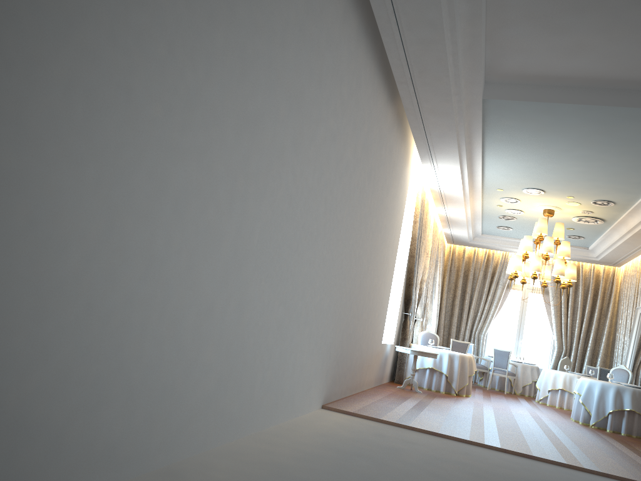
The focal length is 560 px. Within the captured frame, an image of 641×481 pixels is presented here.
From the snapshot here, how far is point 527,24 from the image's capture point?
6.09 m

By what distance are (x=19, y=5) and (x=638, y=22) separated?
5909 mm

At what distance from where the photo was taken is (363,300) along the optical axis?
26.1 feet

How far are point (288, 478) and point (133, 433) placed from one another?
1096 mm

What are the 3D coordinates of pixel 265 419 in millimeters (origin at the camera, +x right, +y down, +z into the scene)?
(-478, 1564, 4840)

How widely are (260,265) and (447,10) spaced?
3148 mm

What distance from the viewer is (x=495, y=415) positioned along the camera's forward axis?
894 cm

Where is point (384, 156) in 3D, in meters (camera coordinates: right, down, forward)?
(0.91, -1.19, 7.94)

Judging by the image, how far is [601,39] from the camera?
6109mm

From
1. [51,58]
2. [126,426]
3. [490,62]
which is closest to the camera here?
[51,58]

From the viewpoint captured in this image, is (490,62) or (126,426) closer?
(126,426)

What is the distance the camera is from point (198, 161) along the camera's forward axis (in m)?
3.20

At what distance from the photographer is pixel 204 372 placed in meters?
3.63

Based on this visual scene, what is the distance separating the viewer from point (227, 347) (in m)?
3.91

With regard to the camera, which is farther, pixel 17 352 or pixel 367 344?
pixel 367 344

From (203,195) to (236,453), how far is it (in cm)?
187

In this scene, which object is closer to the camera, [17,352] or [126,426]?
[17,352]

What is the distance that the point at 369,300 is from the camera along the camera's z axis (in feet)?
27.3

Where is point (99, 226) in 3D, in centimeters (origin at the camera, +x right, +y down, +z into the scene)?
(-99, -6, 248)

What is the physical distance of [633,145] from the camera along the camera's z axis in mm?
8153

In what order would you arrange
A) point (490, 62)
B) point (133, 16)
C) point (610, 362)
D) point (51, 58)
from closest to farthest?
point (51, 58), point (133, 16), point (490, 62), point (610, 362)

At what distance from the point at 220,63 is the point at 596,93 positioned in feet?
18.9

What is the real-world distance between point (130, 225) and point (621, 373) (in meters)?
11.6
